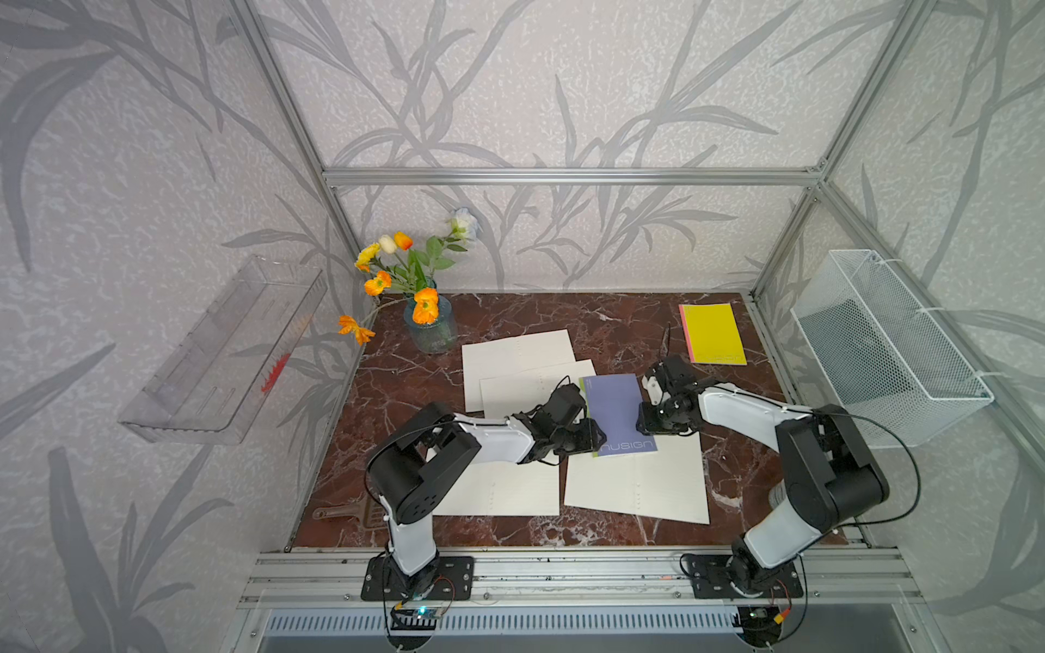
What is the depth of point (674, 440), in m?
0.924
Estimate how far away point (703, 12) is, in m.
0.740
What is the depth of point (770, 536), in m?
0.598
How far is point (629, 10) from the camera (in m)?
0.739
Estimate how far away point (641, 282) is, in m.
1.252
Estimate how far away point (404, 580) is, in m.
0.627
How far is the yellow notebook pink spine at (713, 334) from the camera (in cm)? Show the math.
Physical size ≈ 16.3 cm
Edge pixels: (685, 336), (741, 333)
Size in pixels = √((741 - 685)² + (336 - 333)²) = 56 px
Focal length ≈ 400 px
Distance from the camera = focal length × physical size / size in pixels = 400 × 16.3 / 56 = 116.4 cm
